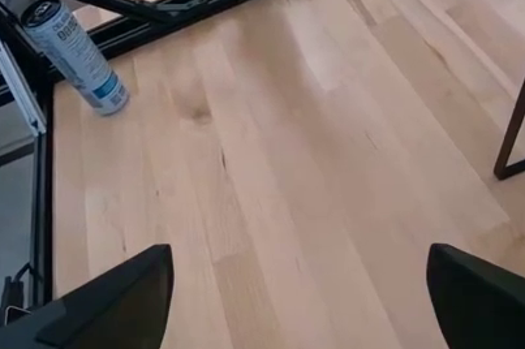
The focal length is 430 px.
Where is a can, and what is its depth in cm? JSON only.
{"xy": [51, 26], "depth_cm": 48.8}
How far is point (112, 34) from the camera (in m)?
0.700
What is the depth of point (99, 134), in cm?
59.9
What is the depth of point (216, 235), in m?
0.460
